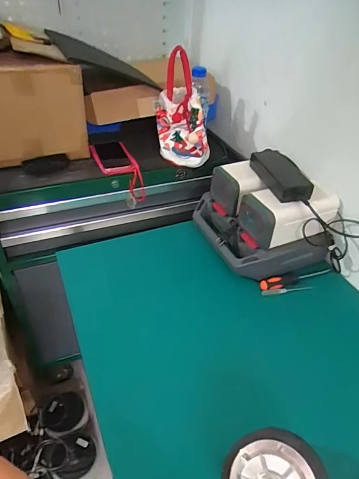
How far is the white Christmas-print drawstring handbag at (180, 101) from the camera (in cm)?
91.9
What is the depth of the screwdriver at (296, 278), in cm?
79.2
